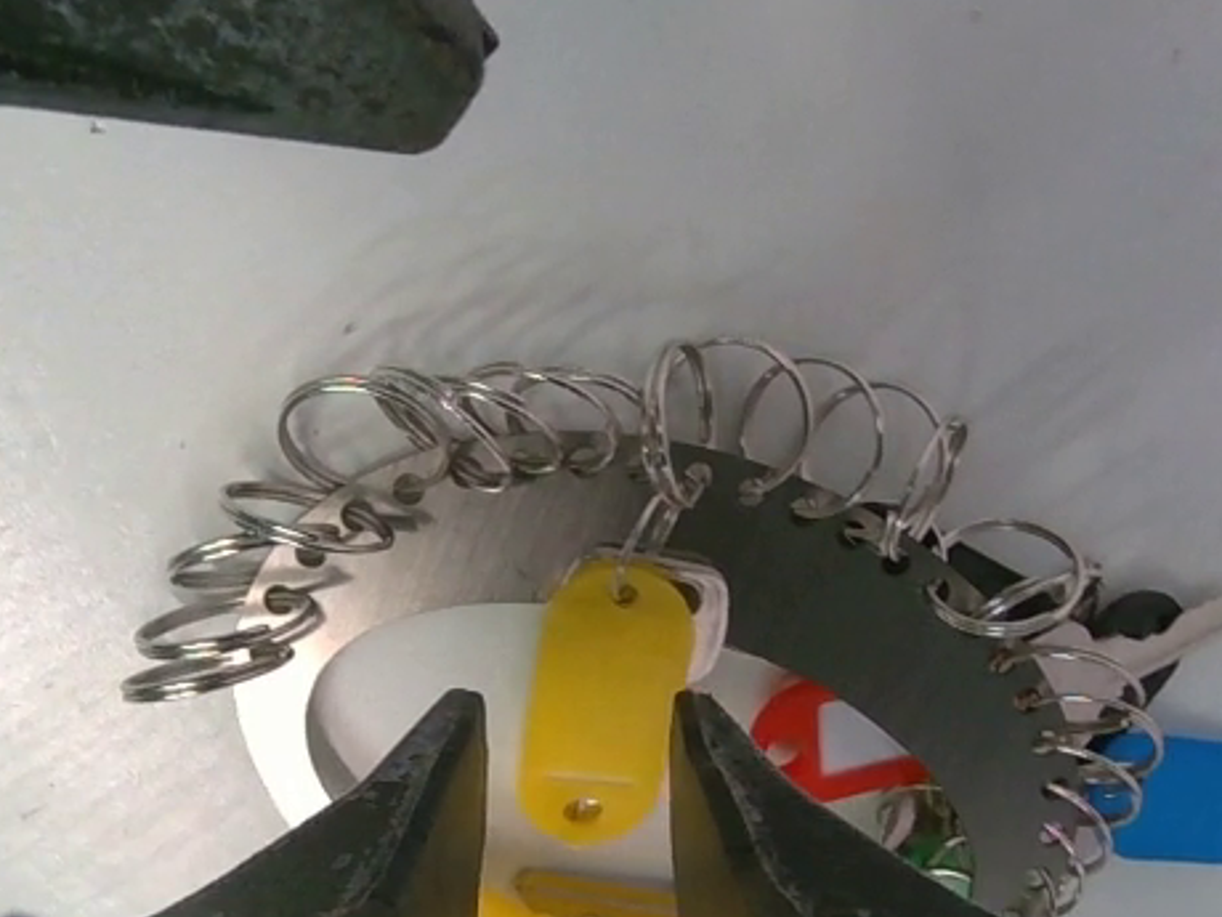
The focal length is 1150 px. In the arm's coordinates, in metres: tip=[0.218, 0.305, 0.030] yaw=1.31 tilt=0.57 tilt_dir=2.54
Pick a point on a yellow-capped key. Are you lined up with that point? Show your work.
Yellow-capped key: pixel (601, 687)
Where the gripper would land: (553, 666)
Offset right in the picture ~ 0.006 m
Offset up in the picture ~ -0.004 m
Picture right, in the arm's axes = (cos(yaw), sin(yaw)) = (cos(1.31), sin(1.31)) = (0.258, 0.966)
Picture up, in the arm's axes = (-sin(yaw), cos(yaw)) = (-0.966, 0.258)
Move = offset right * picture right + offset up * picture up = 0.006 * (0.258, 0.966) + (-0.004) * (-0.966, 0.258) = (0.005, 0.005) m
Goal = tip + move = (0.218, 0.305) + (0.005, 0.005) = (0.223, 0.310) m
Distance to move = sqrt(0.005**2 + 0.005**2) = 0.007 m
Lined up (within 0.02 m)? 0.007 < 0.02, so yes
